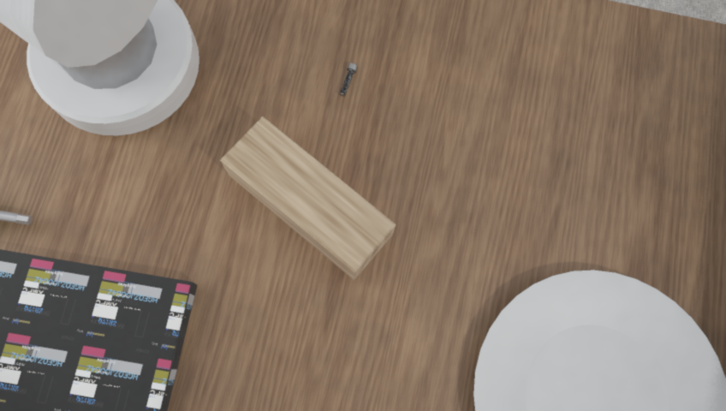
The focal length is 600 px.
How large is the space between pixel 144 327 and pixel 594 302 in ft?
1.215

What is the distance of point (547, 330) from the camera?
1.644ft

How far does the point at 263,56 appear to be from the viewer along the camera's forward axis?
569 mm

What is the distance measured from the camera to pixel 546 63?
57.5cm

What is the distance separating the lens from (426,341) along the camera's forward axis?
1.648ft

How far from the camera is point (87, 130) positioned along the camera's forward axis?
53.5 centimetres

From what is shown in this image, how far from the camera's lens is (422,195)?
536 millimetres

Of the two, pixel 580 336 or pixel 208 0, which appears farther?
pixel 208 0

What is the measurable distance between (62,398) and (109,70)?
0.262 meters

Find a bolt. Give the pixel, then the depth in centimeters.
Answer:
(348,78), 55.7 centimeters

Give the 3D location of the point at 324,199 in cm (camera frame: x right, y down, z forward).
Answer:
(-3.1, -0.5, 48.9)

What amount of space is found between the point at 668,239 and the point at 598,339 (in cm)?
11.4

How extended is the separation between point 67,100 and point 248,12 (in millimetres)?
185

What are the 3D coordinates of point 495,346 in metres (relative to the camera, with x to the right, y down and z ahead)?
(0.107, 0.114, 0.489)

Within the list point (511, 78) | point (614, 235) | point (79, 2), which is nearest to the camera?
point (79, 2)

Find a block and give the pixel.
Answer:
(308, 197)

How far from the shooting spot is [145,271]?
20.11 inches

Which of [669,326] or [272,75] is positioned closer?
[669,326]

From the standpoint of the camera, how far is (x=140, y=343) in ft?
1.565
